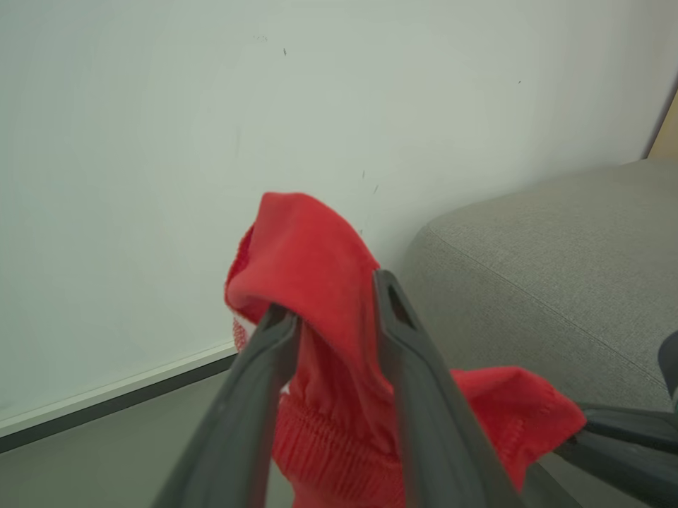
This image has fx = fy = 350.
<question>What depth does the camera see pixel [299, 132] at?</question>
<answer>The camera sees pixel [299, 132] at a depth of 22.4 inches.</answer>
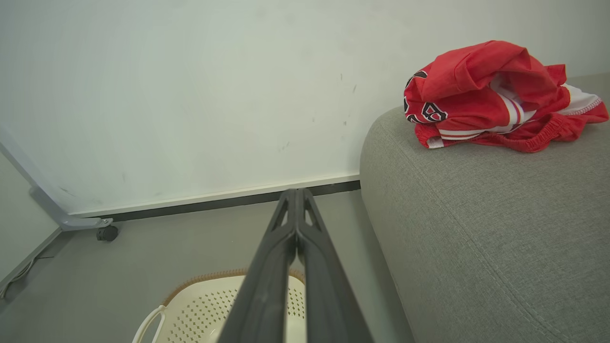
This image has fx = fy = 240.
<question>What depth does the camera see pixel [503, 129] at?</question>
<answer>The camera sees pixel [503, 129] at a depth of 10.9 inches.</answer>
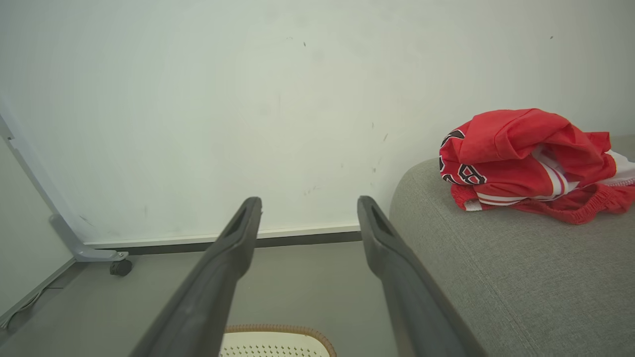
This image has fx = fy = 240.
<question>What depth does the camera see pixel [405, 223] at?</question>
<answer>The camera sees pixel [405, 223] at a depth of 18.4 inches.</answer>
